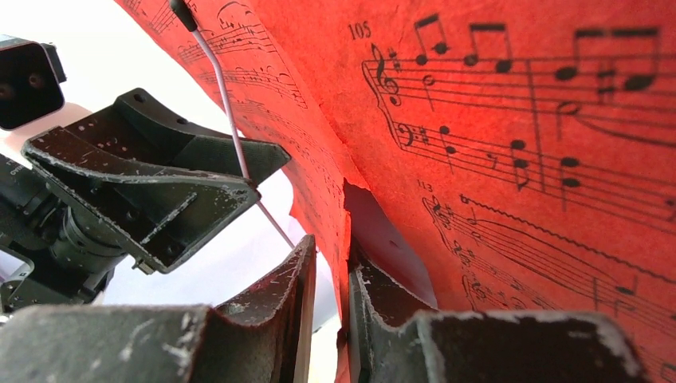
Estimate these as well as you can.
the spot at (9,246) vs the spot at (167,175) nearer camera	The spot at (167,175)
farther one between the spot at (79,355) and the spot at (245,282)	The spot at (245,282)
distance between the spot at (245,282) and the spot at (127,270)	239 mm
deeper of the spot at (92,18) and the spot at (127,270)	The spot at (127,270)
